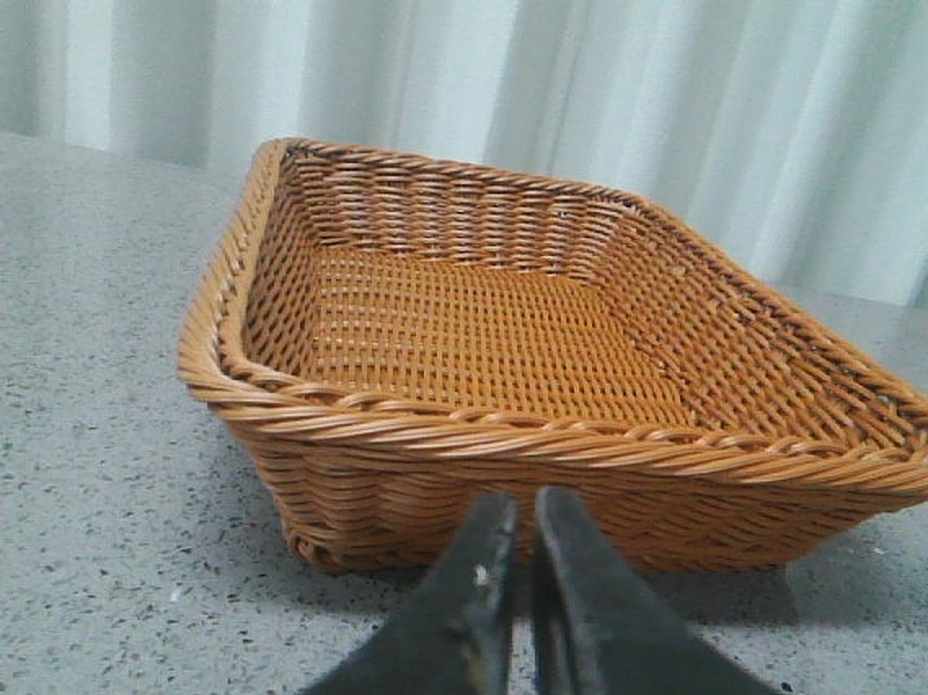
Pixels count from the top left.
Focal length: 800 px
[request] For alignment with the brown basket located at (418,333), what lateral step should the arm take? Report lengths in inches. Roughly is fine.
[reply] Should be 2 in left.
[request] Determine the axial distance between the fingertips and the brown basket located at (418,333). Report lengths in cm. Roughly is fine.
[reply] 26 cm ahead.
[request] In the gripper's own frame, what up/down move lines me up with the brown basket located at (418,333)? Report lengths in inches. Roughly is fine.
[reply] Move 2 in down.
